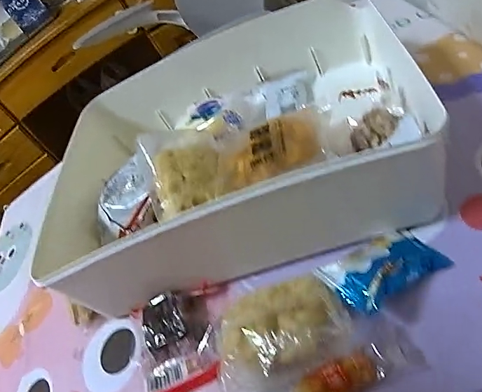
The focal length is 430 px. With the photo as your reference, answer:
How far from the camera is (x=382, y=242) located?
265 mm

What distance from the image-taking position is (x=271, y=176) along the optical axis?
0.288m

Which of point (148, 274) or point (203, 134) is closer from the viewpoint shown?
point (148, 274)

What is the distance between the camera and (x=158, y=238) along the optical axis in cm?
26.9

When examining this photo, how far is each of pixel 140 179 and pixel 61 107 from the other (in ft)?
4.613

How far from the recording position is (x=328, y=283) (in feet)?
0.826

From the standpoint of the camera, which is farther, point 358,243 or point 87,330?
point 87,330

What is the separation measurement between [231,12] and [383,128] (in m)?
0.621

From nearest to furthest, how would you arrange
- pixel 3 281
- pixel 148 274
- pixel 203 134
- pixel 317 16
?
pixel 148 274 < pixel 203 134 < pixel 317 16 < pixel 3 281

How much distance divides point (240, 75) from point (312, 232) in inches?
9.47

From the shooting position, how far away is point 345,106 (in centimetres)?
34.6

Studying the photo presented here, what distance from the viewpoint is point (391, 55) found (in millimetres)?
332

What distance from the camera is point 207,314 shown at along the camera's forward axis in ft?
1.033

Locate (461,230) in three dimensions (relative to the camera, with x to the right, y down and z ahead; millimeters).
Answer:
(150, 17, 267)

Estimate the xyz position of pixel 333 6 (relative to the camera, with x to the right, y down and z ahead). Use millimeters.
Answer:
(82, -196, 398)

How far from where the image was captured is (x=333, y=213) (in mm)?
266

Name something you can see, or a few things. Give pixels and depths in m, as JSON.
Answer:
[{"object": "small orange packet", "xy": [337, 381], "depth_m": 0.220}, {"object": "glossy blue wrapper", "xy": [388, 270], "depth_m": 0.239}]

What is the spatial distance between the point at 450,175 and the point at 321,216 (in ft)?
0.386
